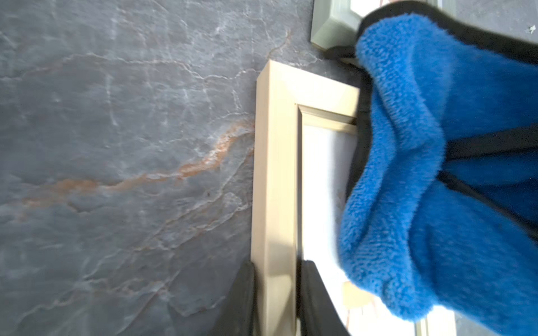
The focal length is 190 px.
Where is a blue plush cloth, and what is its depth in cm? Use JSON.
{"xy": [428, 249], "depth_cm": 9.2}
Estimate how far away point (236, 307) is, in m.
0.07
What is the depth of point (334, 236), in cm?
11.5
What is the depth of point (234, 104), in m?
0.10
